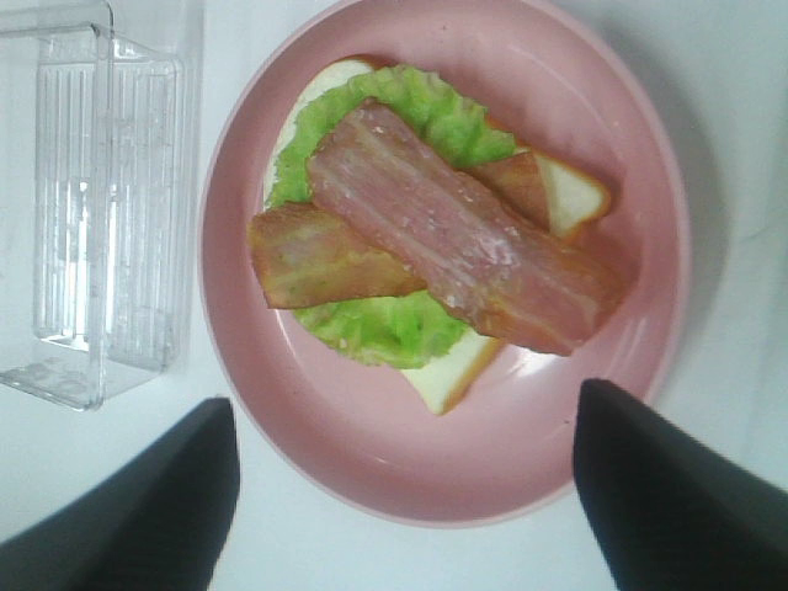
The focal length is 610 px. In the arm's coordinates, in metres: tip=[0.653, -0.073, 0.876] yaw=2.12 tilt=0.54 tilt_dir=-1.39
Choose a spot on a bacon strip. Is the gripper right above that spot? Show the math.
Bacon strip: at (532, 292)
Spot straight below the gripper: (538, 318)
Gap right in the picture ≈ -0.002 m
Gap up in the picture ≈ 0.008 m
Picture right, in the arm's axes = (cos(yaw), sin(yaw)) = (cos(2.12), sin(2.12)) = (-0.522, 0.853)
Picture up, in the arm's axes = (-sin(yaw), cos(yaw)) = (-0.853, -0.522)
Move = gap right * picture right + gap up * picture up = -0.002 * (-0.522, 0.853) + 0.008 * (-0.853, -0.522) = (-0.006, -0.006) m
New position = tip + move = (0.653, -0.073) + (-0.006, -0.006) = (0.647, -0.079) m
Length of the move = sqrt((-0.006)^2 + (-0.006)^2) = 0.008 m
Lined up (within 0.02 m)? 0.008 < 0.02, so yes
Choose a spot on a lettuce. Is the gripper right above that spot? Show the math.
Lettuce: at (406, 331)
Spot straight below the gripper: (538, 318)
Gap right in the picture ≈ -0.051 m
Gap up in the picture ≈ -0.013 m
Picture right, in the arm's axes = (cos(yaw), sin(yaw)) = (cos(2.12), sin(2.12)) = (-0.522, 0.853)
Picture up, in the arm's axes = (-sin(yaw), cos(yaw)) = (-0.853, -0.522)
Move = gap right * picture right + gap up * picture up = -0.051 * (-0.522, 0.853) + (-0.013) * (-0.853, -0.522) = (0.038, -0.037) m
New position = tip + move = (0.653, -0.073) + (0.038, -0.037) = (0.691, -0.110) m
Length of the move = sqrt(0.038^2 + (-0.037)^2) = 0.053 m
Lined up (within 0.02 m)? 0.053 >= 0.02, so no
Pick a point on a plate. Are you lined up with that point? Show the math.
Plate: at (351, 425)
Spot straight below the gripper: (538, 318)
Gap right in the picture ≈ -0.087 m
Gap up in the picture ≈ -0.066 m
Picture right, in the arm's axes = (cos(yaw), sin(yaw)) = (cos(2.12), sin(2.12)) = (-0.522, 0.853)
Picture up, in the arm's axes = (-sin(yaw), cos(yaw)) = (-0.853, -0.522)
Move = gap right * picture right + gap up * picture up = -0.087 * (-0.522, 0.853) + (-0.066) * (-0.853, -0.522) = (0.102, -0.040) m
New position = tip + move = (0.653, -0.073) + (0.102, -0.040) = (0.755, -0.113) m
Length of the move = sqrt(0.102^2 + (-0.040)^2) = 0.110 m
Lined up (within 0.02 m)? 0.110 >= 0.02, so no
